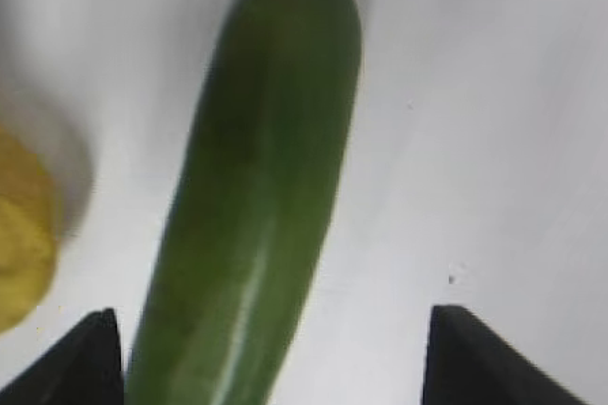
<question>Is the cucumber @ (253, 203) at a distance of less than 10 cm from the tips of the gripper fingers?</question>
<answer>yes</answer>
